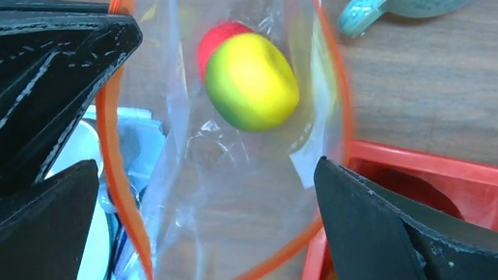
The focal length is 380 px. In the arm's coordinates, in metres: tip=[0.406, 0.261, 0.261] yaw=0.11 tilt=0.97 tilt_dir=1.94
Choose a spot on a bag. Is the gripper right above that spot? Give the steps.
Bag: at (227, 211)
Where the gripper would land: (294, 150)
Offset right in the image: about -0.071 m
Offset up in the image: about -0.066 m
Image right, in the arm's axes = (cos(yaw), sin(yaw)) = (cos(0.11), sin(0.11)) = (0.994, 0.110)
Image up, in the arm's axes = (-sin(yaw), cos(yaw)) = (-0.110, 0.994)
Move = offset right * image right + offset up * image up = -0.071 * (0.994, 0.110) + (-0.066) * (-0.110, 0.994) = (-0.063, -0.073) m
Target = tip + move = (0.406, 0.261) + (-0.063, -0.073) = (0.343, 0.188) m
Distance to move = sqrt((-0.063)^2 + (-0.073)^2) = 0.096 m
Lined up (within 0.02 m)? 0.096 >= 0.02, so no
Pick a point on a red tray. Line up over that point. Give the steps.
Red tray: at (474, 192)
Where the gripper would land: (294, 150)
Offset right in the image: about 0.151 m
Offset up in the image: about -0.036 m
Image right, in the arm's axes = (cos(yaw), sin(yaw)) = (cos(0.11), sin(0.11)) = (0.994, 0.110)
Image up, in the arm's axes = (-sin(yaw), cos(yaw)) = (-0.110, 0.994)
Move = offset right * image right + offset up * image up = 0.151 * (0.994, 0.110) + (-0.036) * (-0.110, 0.994) = (0.154, -0.019) m
Target = tip + move = (0.406, 0.261) + (0.154, -0.019) = (0.560, 0.242) m
Distance to move = sqrt(0.154^2 + (-0.019)^2) = 0.155 m
Lined up to begin with (within 0.02 m)? 0.155 >= 0.02, so no
